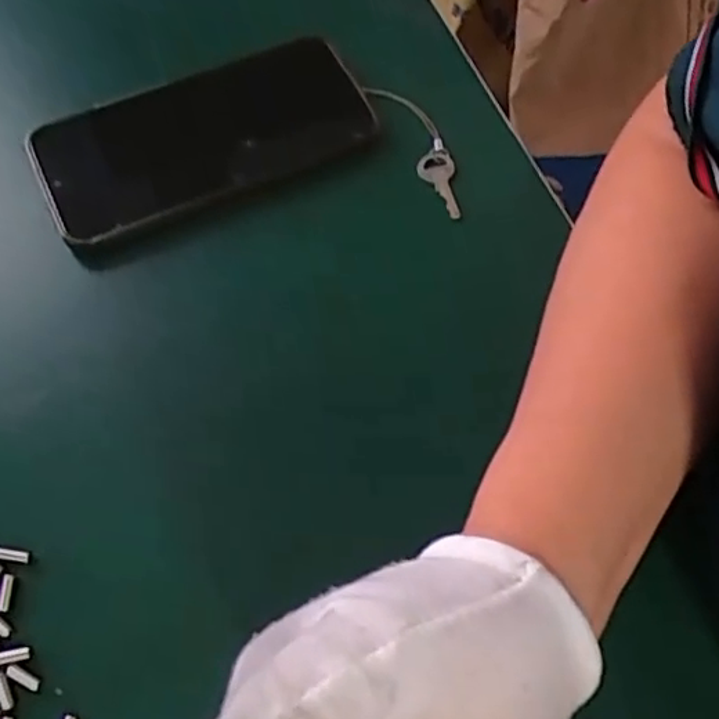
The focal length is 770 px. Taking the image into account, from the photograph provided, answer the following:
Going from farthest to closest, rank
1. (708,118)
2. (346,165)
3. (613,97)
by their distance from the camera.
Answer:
(613,97), (346,165), (708,118)

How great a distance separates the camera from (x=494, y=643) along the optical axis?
17.8 centimetres

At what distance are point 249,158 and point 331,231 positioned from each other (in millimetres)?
55

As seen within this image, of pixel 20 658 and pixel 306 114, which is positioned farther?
pixel 306 114

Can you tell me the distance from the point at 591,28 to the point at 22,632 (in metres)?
0.831

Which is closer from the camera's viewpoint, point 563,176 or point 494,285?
point 494,285

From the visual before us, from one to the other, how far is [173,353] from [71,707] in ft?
0.467

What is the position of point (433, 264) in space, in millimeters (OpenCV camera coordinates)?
(35, -44, 362)

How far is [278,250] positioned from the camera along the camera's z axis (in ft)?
1.165

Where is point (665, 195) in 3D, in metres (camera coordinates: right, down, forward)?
(0.113, -0.060, 0.284)

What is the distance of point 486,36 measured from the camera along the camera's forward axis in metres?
1.096

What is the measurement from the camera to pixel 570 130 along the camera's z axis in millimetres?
990

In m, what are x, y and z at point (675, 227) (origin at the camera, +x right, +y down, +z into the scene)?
(0.113, -0.047, 0.276)

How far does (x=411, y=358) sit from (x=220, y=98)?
0.165 meters

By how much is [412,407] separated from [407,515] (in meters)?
0.048

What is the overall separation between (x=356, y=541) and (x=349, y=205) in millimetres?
160

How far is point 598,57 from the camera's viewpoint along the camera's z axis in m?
0.903

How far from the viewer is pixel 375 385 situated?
12.95 inches

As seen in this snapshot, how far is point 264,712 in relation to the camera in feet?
0.500

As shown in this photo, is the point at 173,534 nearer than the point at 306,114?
Yes

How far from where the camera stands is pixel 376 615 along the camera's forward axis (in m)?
0.173

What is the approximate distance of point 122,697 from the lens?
0.898 feet

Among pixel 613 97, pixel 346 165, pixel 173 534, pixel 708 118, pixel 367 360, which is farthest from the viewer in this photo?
pixel 613 97
